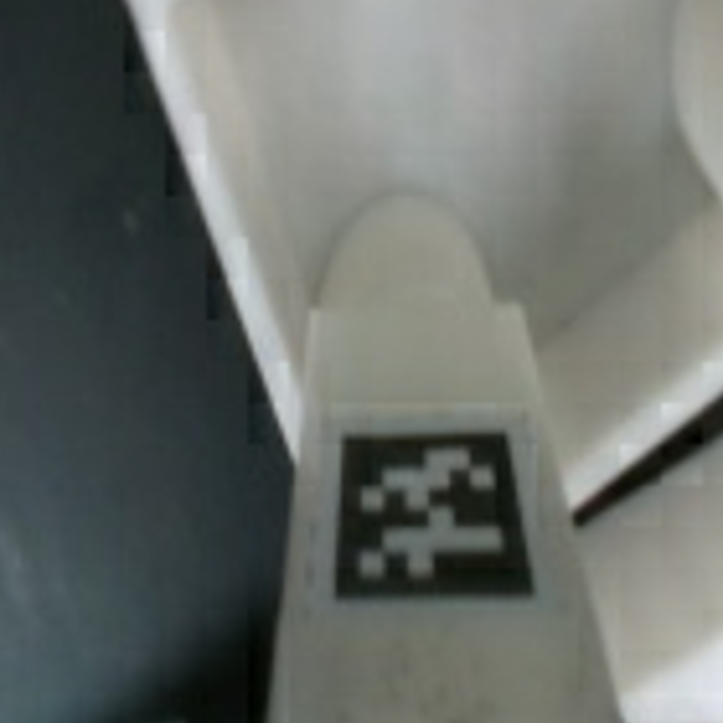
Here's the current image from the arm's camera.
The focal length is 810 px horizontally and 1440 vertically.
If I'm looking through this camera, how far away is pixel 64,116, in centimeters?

approximately 14.2 centimeters

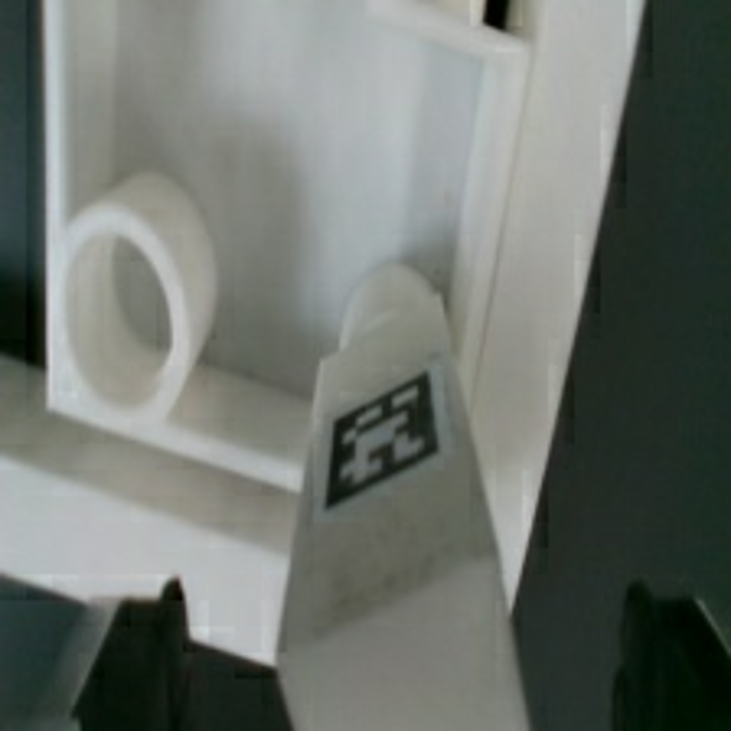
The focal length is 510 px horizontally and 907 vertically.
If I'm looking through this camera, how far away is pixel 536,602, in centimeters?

approximately 17.3 centimeters

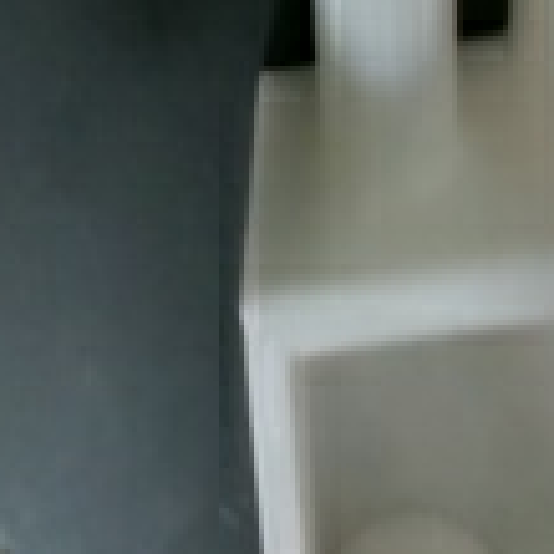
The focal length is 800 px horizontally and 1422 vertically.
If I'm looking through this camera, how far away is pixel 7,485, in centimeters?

approximately 12.2 centimeters

